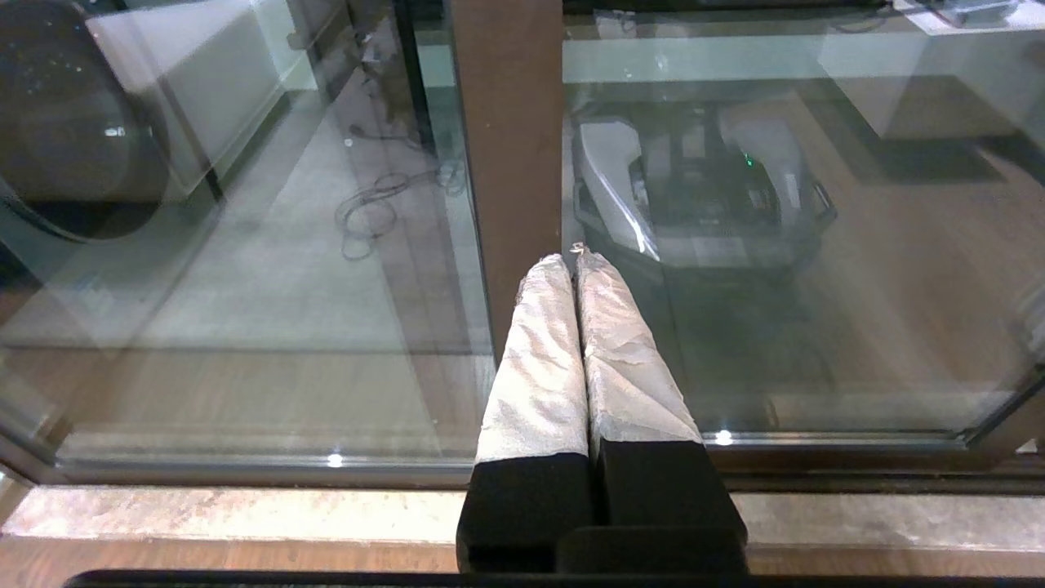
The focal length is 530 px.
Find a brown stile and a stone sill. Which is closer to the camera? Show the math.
Brown stile: pixel (505, 148), depth ≈ 44.6 cm
Stone sill: pixel (245, 515), depth ≈ 93.0 cm
Depths: 44.6 < 93.0
Closer to the camera: brown stile
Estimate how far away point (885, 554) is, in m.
0.881
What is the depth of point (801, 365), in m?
0.784
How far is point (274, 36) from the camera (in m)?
0.415
